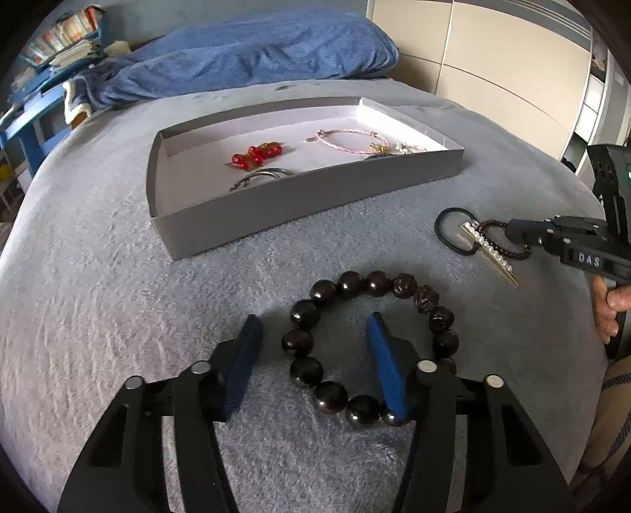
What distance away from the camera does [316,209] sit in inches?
6.52

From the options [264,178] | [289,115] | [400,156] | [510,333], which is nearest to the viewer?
[510,333]

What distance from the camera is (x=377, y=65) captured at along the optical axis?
2.446ft

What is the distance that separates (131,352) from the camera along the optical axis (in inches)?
3.71

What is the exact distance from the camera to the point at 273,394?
0.304 ft

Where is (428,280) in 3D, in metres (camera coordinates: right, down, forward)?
(0.069, 0.012, 0.136)

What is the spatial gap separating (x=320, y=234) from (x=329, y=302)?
2.07 inches

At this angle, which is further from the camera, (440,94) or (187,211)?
(440,94)

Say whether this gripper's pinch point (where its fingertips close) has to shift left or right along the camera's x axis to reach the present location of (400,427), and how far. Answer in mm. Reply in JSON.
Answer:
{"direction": "right", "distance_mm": 37}

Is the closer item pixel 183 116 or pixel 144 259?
pixel 144 259

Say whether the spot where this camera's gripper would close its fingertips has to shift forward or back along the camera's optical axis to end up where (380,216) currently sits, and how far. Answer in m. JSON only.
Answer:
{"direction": "forward", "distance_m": 0.043}

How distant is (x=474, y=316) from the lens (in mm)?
119

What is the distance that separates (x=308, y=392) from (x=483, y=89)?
1.58 meters

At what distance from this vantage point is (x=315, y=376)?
0.09 m

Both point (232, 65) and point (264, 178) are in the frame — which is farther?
point (232, 65)

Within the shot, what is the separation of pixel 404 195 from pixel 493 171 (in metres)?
0.22

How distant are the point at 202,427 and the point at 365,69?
3.650 feet

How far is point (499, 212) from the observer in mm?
199

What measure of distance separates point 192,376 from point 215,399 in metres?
0.01

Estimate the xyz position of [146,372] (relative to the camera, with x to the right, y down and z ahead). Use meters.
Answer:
(-0.084, 0.055, 0.089)

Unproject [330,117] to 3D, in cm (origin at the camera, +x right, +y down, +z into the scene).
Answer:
(2.2, -20.9, 31.0)

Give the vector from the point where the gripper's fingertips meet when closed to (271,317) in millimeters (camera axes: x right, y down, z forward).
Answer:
(-22, -7, -13)

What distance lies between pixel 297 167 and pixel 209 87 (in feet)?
2.52

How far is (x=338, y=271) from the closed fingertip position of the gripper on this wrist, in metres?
0.03

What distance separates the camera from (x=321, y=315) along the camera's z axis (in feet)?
0.39

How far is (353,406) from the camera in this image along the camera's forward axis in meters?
0.08

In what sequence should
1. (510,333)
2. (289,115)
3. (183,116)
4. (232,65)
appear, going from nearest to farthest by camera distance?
(510,333) < (289,115) < (183,116) < (232,65)
